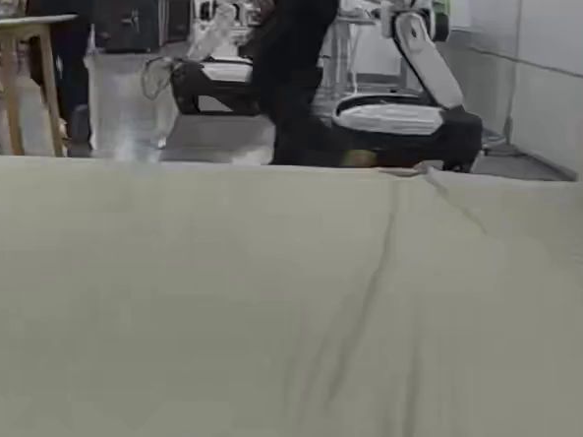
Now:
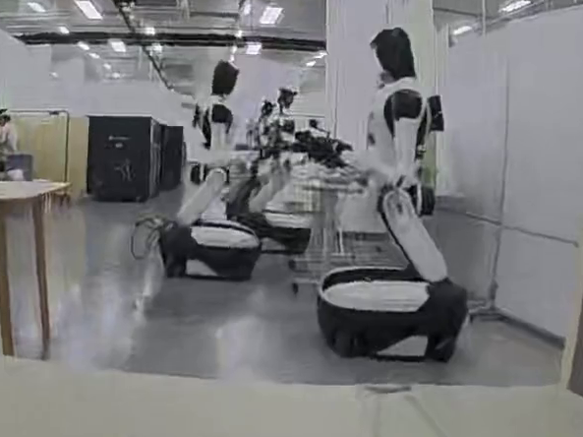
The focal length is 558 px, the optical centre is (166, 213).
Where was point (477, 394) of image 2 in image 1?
[497, 182]
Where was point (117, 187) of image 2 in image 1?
[126, 39]
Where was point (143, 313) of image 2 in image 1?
[158, 148]
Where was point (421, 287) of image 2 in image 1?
[435, 112]
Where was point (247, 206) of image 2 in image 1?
[258, 45]
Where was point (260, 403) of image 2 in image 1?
[276, 179]
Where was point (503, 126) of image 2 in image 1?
out of view
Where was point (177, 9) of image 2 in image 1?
out of view
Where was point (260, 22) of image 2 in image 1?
out of view
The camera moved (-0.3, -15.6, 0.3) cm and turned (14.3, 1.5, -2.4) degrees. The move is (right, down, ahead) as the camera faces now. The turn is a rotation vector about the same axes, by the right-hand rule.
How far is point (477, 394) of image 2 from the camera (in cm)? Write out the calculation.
In image 1: (497, 182)
Lens distortion: too large to triangulate
Depth: about 99.2 cm
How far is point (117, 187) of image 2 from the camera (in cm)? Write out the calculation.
In image 1: (126, 39)
Lens distortion: small
Corrected for the turn = (126, 39) rotated by (-14.3, -1.5, 2.4) degrees = (117, 182)
Parallax in y = 182 - 187 = -5 px, too small to triangulate
Depth: about 814.2 cm
